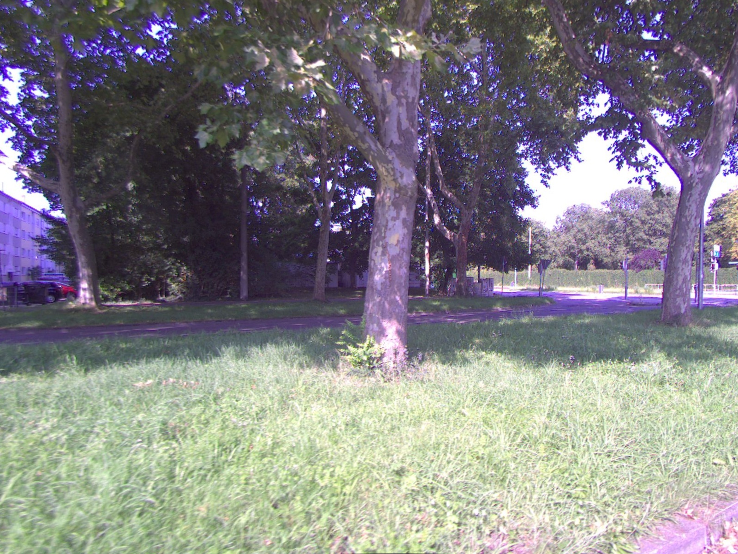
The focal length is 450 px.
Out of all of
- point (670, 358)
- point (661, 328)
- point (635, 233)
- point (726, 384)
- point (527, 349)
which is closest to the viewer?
point (726, 384)

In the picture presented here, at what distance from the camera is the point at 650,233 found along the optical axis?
6804cm

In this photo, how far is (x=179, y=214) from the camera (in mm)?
25169

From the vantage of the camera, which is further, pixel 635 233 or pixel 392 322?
pixel 635 233

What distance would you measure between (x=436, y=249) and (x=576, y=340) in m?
25.3

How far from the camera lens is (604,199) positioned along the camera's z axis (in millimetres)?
73974

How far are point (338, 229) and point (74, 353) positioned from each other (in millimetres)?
29792

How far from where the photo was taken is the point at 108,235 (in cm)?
2665

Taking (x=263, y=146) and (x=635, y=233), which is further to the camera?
(x=635, y=233)

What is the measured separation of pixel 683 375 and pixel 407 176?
396cm

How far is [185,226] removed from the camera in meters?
24.0

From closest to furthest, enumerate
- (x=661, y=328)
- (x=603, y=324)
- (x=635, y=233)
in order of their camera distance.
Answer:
(x=661, y=328) → (x=603, y=324) → (x=635, y=233)

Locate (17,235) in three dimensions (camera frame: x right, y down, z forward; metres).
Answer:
(-53.36, -6.03, 72.90)

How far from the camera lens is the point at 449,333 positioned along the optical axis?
9.15 m

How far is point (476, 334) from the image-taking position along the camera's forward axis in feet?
28.9

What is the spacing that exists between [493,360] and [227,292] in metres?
23.5

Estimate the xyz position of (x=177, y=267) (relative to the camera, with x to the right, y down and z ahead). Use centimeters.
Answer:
(-1050, -46, 2577)

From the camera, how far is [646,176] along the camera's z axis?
12480mm

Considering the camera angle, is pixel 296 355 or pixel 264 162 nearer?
pixel 264 162

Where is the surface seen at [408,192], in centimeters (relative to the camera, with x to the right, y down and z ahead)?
(51, -103, 579)

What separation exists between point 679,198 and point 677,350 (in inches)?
243

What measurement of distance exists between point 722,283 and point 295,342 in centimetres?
6828

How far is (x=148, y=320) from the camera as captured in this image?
16.1 m
